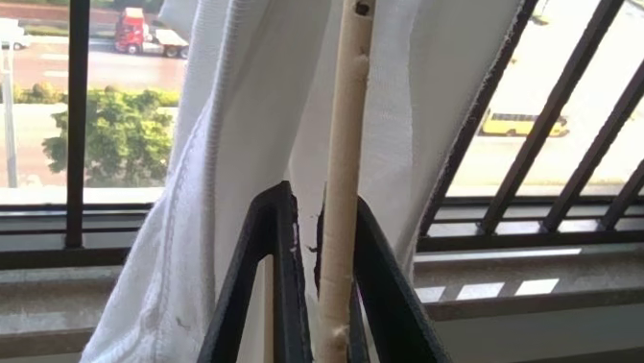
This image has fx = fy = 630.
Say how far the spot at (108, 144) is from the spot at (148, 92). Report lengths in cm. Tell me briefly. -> ~9.1 cm
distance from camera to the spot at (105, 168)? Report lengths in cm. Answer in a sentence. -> The spot at (105, 168) sits about 83.3 cm away.
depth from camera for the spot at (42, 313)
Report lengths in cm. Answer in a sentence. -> Its depth is about 76.5 cm.
